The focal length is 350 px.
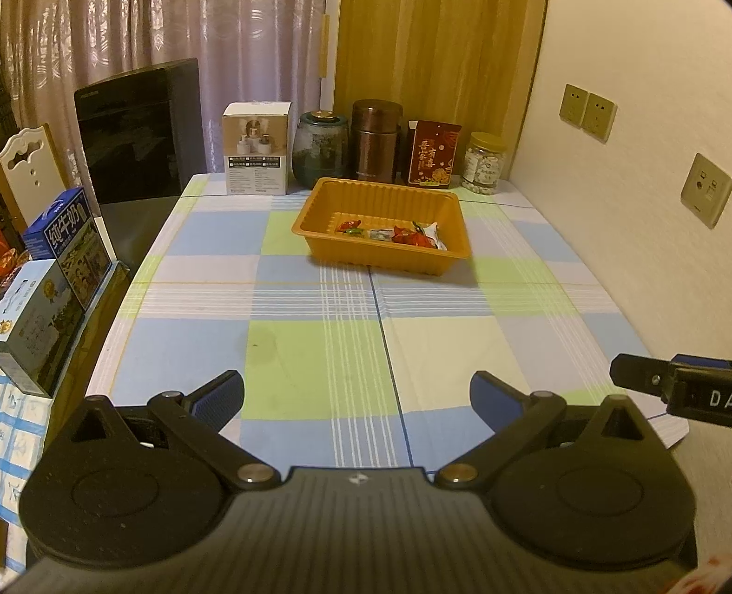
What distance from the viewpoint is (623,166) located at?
19.60 inches

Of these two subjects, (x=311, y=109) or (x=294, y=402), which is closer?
(x=294, y=402)

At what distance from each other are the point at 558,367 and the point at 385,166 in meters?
0.552

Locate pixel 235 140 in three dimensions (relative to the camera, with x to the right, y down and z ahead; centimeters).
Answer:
(-26.2, -31.5, 61.6)

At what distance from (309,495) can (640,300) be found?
0.677 meters

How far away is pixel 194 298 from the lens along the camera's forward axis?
470 millimetres

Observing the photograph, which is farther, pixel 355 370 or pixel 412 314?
pixel 412 314

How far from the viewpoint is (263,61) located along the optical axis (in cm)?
124.1

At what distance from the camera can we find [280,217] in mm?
652

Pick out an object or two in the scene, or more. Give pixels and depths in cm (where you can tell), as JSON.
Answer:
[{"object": "orange tray", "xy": [330, 200], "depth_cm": 66.7}, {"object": "red packet", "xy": [432, 154], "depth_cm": 74.0}, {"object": "white box", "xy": [256, 154], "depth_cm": 64.5}, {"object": "brown canister", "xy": [376, 142], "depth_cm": 69.9}, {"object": "dark glass jar", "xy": [319, 151]}]

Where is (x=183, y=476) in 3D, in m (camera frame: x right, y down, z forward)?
(-0.035, 0.035, 0.054)

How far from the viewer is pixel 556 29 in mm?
562

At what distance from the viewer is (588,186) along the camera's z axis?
0.607 metres

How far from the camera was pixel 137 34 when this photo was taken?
0.953m

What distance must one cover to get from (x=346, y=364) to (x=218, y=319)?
186 millimetres

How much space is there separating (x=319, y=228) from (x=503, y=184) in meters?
0.577

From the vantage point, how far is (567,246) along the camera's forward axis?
68.6 centimetres

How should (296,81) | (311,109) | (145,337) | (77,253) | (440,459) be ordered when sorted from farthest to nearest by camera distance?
(311,109) → (296,81) → (77,253) → (145,337) → (440,459)
